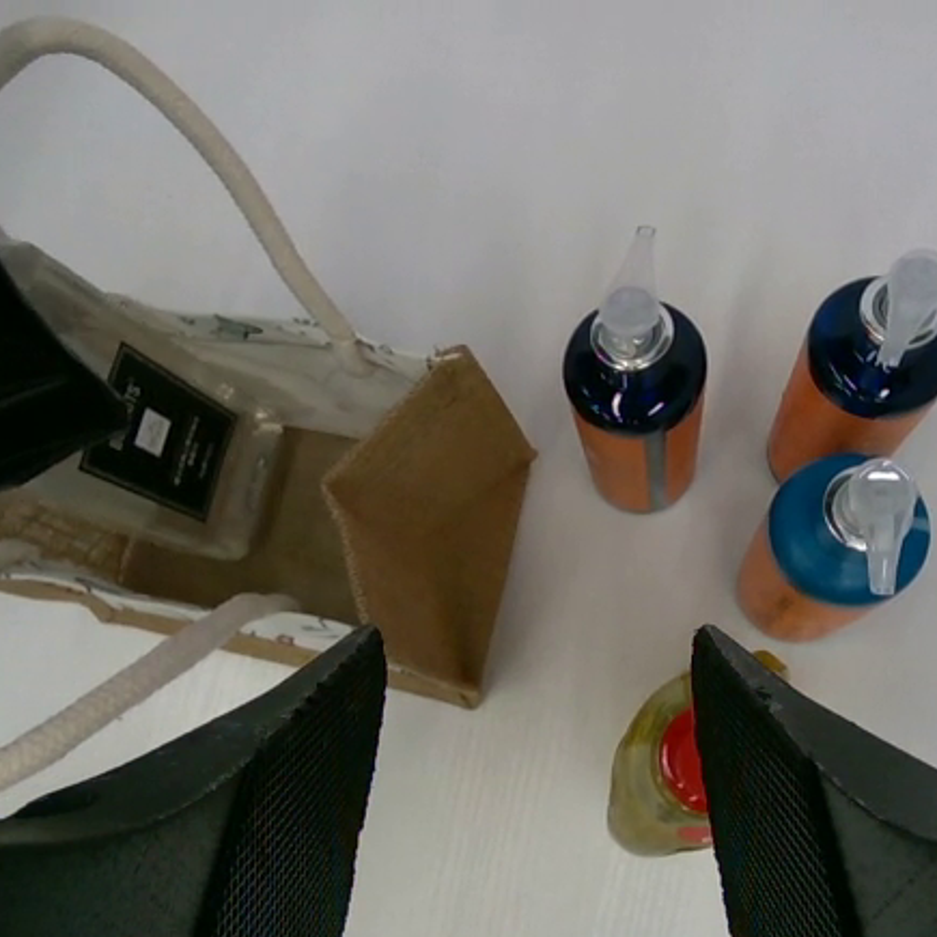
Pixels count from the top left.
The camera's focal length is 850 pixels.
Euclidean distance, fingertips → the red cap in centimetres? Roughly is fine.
10 cm
